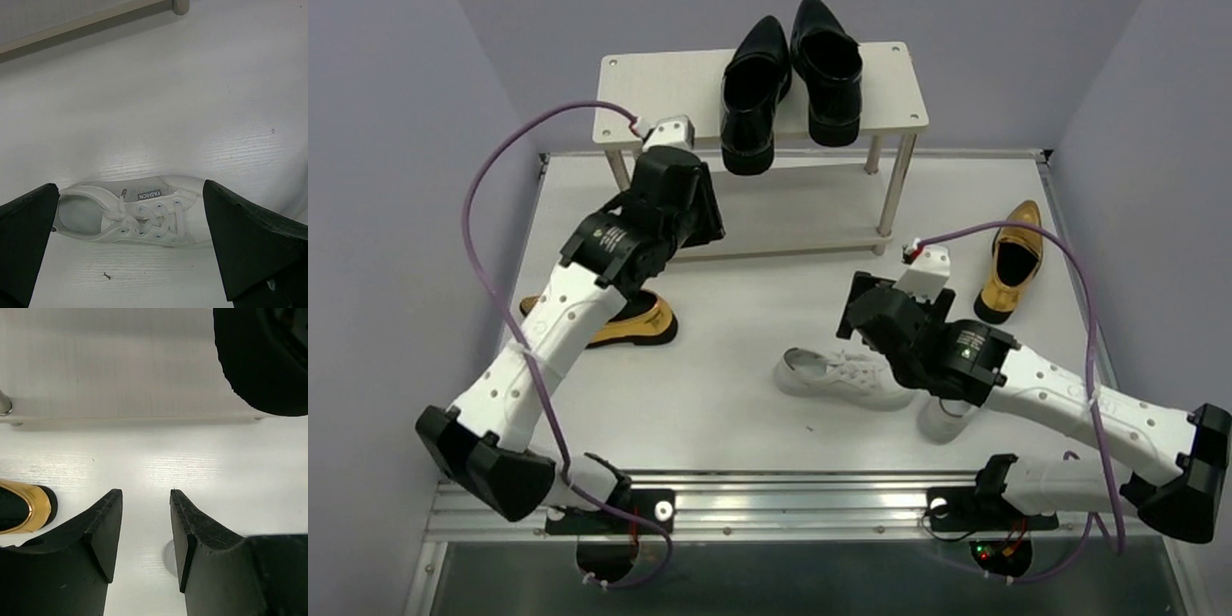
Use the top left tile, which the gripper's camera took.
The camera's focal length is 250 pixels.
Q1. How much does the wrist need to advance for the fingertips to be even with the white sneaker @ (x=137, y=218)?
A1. 1.6 inches more.

